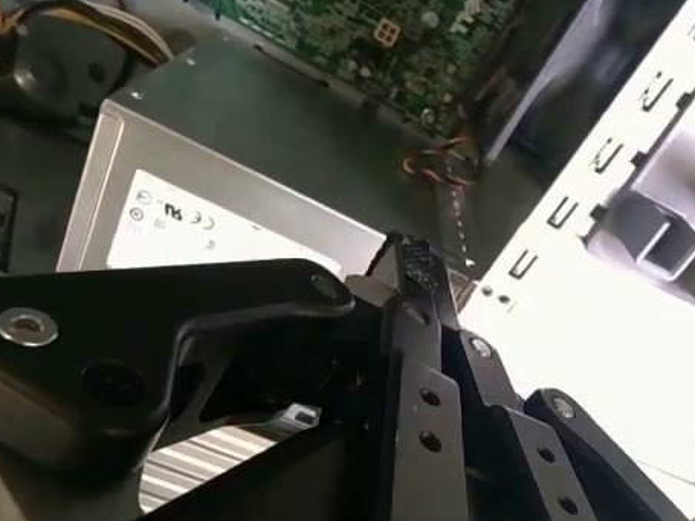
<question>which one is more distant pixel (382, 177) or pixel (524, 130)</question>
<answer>pixel (382, 177)</answer>
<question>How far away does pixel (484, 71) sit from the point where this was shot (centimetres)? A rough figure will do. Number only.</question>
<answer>27</answer>
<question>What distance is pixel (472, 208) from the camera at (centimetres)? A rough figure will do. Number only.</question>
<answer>27</answer>
